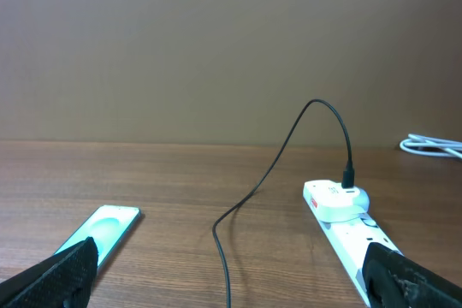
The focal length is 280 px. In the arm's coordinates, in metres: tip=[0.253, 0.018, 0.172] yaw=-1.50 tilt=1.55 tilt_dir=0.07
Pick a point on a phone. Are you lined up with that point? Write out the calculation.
Phone: at (109, 223)
Going straight down, the gripper lands: below the picture
Gap right in the picture ≈ -0.174 m
Gap up in the picture ≈ 0.234 m
Picture right, in the arm's axes = (cos(yaw), sin(yaw)) = (cos(-1.50), sin(-1.50)) = (0.071, -0.997)
Picture up, in the arm's axes = (-sin(yaw), cos(yaw)) = (0.997, 0.071)
Move = gap right × picture right + gap up × picture up = -0.174 × (0.071, -0.997) + 0.234 × (0.997, 0.071) = (0.221, 0.190) m
Goal = tip + move = (0.253, 0.018) + (0.221, 0.190) = (0.474, 0.208) m
Distance to move = √(0.221² + 0.190²) = 0.291 m
Lined up (within 0.02 m)? 0.291 ≥ 0.02, so no
